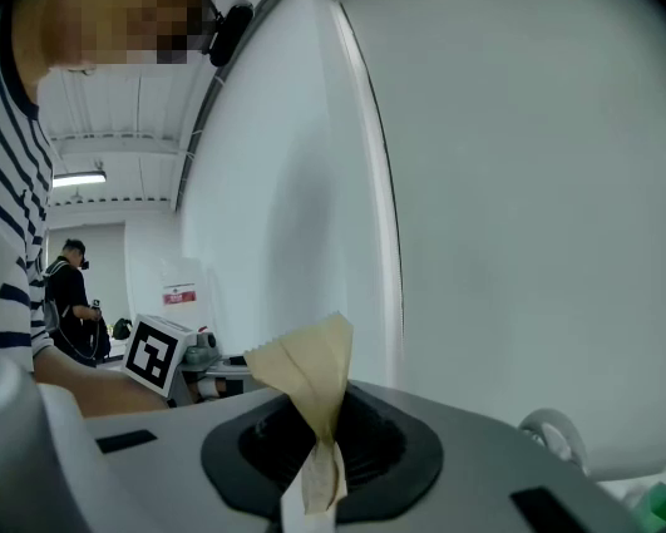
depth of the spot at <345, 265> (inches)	12.1
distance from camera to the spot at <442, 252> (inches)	13.2
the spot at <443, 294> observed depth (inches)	13.1
